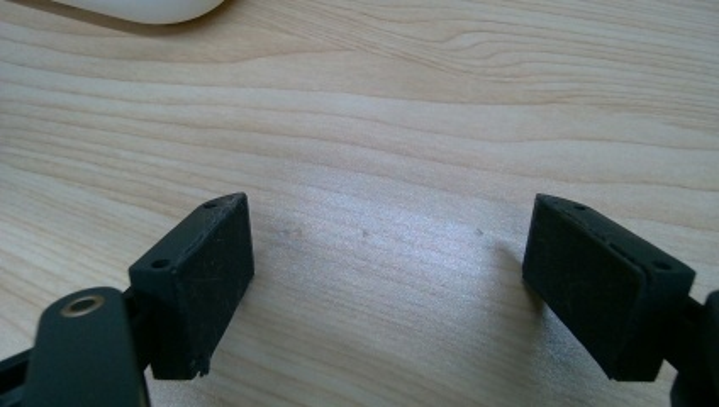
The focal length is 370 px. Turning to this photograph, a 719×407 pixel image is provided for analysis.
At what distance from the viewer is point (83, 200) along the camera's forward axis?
0.362 feet

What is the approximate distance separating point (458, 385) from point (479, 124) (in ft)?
0.265

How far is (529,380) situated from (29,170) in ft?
0.517

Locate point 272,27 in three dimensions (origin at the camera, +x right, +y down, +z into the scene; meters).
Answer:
(-0.034, -0.070, 0.145)

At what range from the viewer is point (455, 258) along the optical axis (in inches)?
4.08

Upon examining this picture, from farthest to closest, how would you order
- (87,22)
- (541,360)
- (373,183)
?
(87,22) → (373,183) → (541,360)

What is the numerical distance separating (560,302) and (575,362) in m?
0.028

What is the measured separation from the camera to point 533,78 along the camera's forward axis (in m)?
0.133

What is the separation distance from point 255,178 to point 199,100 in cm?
3.9

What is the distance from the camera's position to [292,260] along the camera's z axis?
0.338ft

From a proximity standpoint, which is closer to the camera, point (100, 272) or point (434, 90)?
point (100, 272)

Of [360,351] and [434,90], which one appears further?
[434,90]

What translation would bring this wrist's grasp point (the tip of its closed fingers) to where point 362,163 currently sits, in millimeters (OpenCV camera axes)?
(-8, -21, 5)

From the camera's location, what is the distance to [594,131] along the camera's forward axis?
123mm

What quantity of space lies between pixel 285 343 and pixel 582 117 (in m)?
0.120

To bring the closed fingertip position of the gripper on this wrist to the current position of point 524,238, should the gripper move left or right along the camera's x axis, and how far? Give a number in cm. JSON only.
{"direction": "right", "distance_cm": 4.0}

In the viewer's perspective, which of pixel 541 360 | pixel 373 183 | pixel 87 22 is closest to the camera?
pixel 541 360

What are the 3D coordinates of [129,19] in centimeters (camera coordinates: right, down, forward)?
(-8.5, -6.9, 13.6)

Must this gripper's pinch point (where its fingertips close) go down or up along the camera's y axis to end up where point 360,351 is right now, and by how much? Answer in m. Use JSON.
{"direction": "down", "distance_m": 0.029}

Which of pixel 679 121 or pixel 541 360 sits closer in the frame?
pixel 541 360

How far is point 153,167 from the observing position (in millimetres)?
116

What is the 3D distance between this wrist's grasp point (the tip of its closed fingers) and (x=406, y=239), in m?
0.008

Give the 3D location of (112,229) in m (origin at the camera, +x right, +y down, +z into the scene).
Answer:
(-0.071, 0.007, 0.106)

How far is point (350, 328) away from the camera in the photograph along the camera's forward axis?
9.5 cm

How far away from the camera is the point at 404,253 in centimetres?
10.4

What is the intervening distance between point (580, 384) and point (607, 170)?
66 millimetres

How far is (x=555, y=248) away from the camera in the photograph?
78mm
